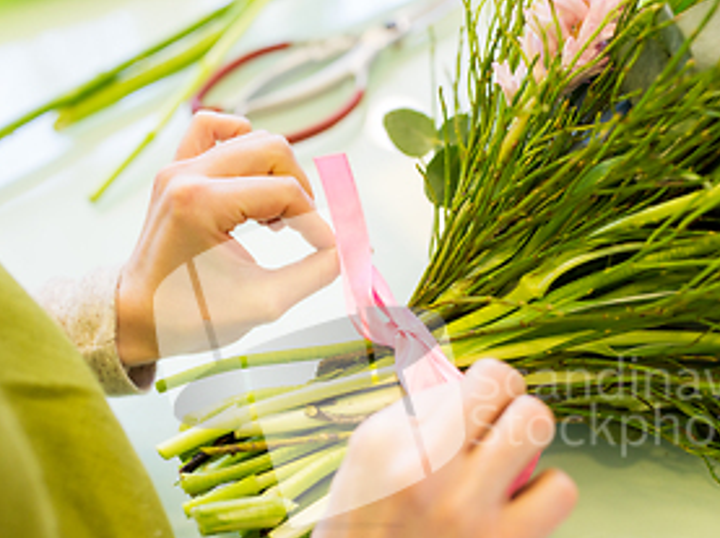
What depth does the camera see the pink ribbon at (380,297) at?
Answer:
The depth of the pink ribbon at (380,297) is 30.6 centimeters.
